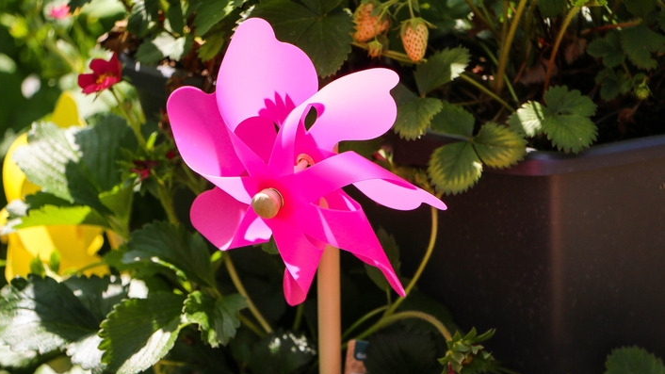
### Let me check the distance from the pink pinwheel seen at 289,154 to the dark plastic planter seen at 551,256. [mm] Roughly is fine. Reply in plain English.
The real-world distance between the pink pinwheel seen at 289,154 and the dark plastic planter seen at 551,256 is approximately 210 millimeters.

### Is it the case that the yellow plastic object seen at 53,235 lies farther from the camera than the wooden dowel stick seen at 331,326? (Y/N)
Y

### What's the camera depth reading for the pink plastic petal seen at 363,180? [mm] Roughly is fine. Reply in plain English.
The camera sees the pink plastic petal seen at 363,180 at a depth of 626 millimeters.

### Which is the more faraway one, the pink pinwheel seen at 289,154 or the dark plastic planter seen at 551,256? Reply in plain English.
Comparing how far the pink pinwheel seen at 289,154 and the dark plastic planter seen at 551,256 are from the camera, the farther is the dark plastic planter.

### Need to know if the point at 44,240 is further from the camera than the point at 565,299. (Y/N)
Y

